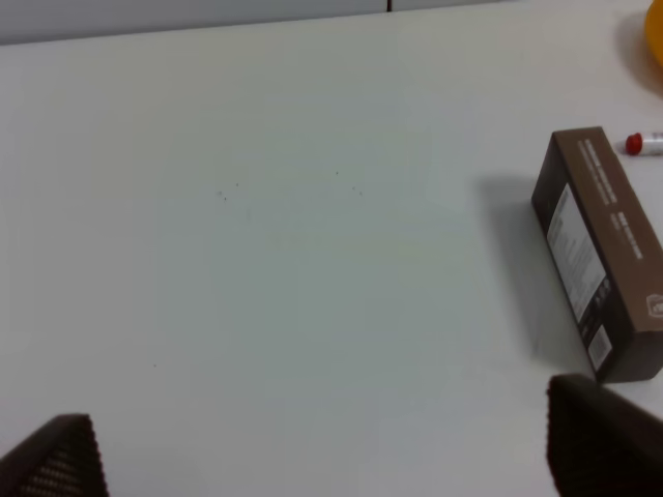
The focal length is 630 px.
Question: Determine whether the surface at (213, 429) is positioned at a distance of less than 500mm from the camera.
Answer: Yes.

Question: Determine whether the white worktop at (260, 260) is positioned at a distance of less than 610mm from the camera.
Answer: Yes.

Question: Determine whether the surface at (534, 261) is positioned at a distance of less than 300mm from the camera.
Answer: No.

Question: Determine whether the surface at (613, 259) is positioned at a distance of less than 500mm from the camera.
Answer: Yes.

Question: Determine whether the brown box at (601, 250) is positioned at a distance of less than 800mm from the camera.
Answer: Yes.

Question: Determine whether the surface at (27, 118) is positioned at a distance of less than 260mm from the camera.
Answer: No.

